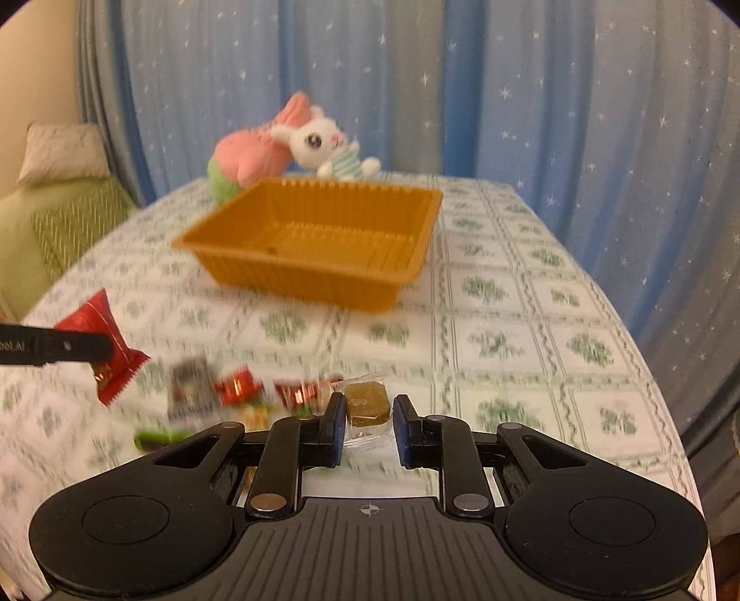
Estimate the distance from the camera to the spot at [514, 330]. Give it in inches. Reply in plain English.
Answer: The range from the camera to the spot at [514, 330] is 12.4 in.
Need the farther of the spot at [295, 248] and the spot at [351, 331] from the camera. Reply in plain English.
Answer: Of the pair the spot at [295, 248] and the spot at [351, 331], the one farther out is the spot at [295, 248].
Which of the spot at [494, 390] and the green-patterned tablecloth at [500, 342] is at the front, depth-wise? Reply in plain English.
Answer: Checking the spot at [494, 390] against the green-patterned tablecloth at [500, 342], the one with less depth is the spot at [494, 390].
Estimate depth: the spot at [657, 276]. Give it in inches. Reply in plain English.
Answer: The z-distance from the camera to the spot at [657, 276] is 26.3 in.
